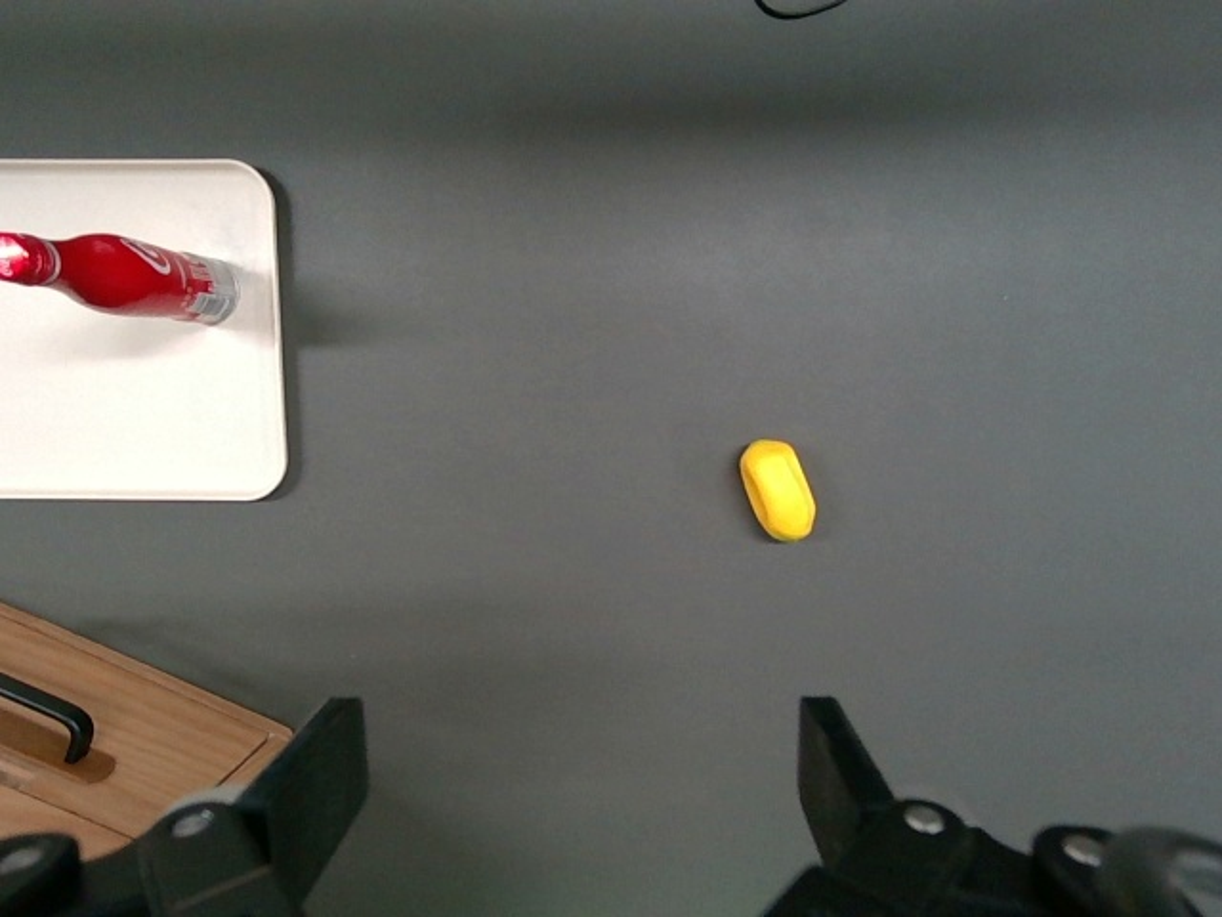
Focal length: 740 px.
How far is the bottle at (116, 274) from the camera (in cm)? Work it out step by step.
Actual size ≈ 5.1 cm
Edge pixels: (107, 313), (126, 237)
Size in pixels = √((126 - 107)² + (313 - 237)²) = 78 px
Depth = focal length · actual size / size in pixels = 740 · 5.1 / 78 = 48.4 cm
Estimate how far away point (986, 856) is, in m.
0.094
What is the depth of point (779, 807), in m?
0.621
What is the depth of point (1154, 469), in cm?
58.6
